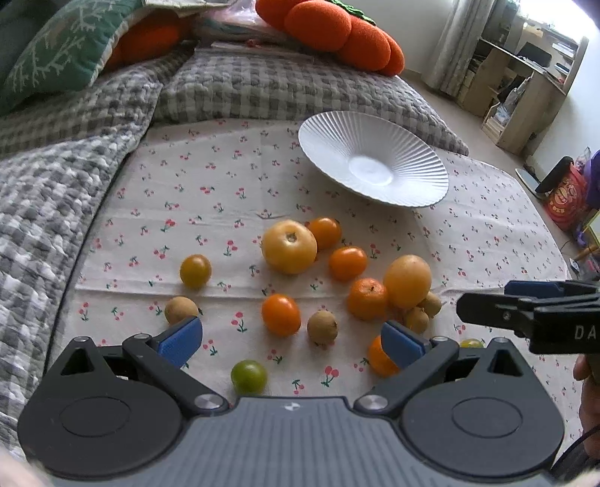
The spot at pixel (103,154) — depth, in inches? I'd estimate 10.7 in.
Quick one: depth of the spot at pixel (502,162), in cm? Estimated at 136.0 cm.
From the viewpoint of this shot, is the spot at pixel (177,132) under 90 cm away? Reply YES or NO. YES
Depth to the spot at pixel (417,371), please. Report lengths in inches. I'd estimate 2.8 in.
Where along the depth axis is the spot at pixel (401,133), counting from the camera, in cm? Around 39.0 cm.
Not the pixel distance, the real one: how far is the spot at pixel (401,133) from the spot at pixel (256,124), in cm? Roughly 23.1 cm in a straight line.
